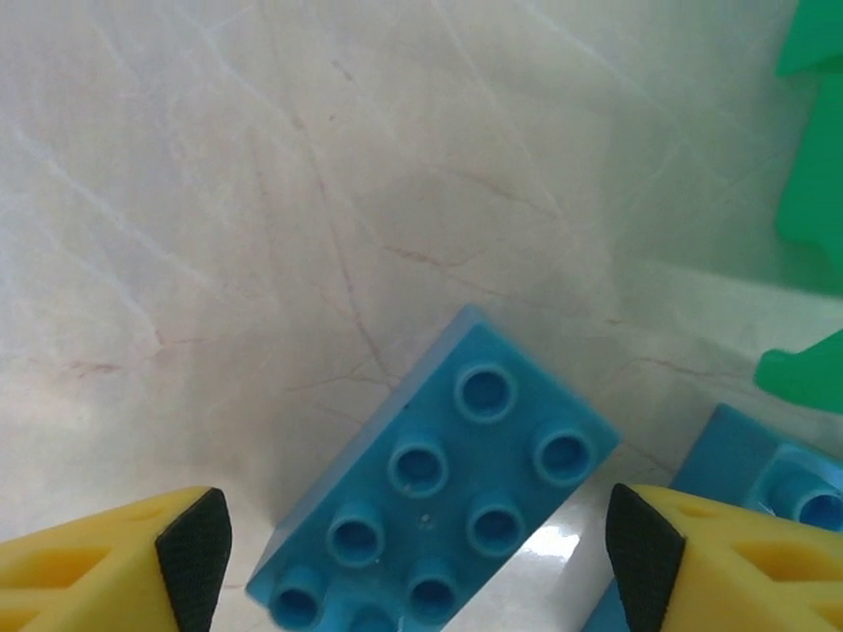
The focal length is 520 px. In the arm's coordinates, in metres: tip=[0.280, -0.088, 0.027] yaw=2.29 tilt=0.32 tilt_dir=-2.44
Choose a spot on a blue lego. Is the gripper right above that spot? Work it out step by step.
Blue lego: pixel (435, 507)
Spot straight below the gripper: (418, 513)
Error right in the picture ≈ 0.003 m
Error up in the picture ≈ 0.005 m
Picture right, in the arm's axes = (cos(yaw), sin(yaw)) = (cos(2.29), sin(2.29)) = (-0.659, 0.752)
Picture up, in the arm's axes = (-sin(yaw), cos(yaw)) = (-0.752, -0.659)
Move = error right × picture right + error up × picture up = 0.003 × (-0.659, 0.752) + 0.005 × (-0.752, -0.659) = (-0.006, -0.001) m
Goal = tip + move = (0.280, -0.088) + (-0.006, -0.001) = (0.274, -0.089) m
Distance to move = √((-0.006)² + (-0.001)²) = 0.006 m
Lined up (within 0.02 m)? 0.006 < 0.02, so yes
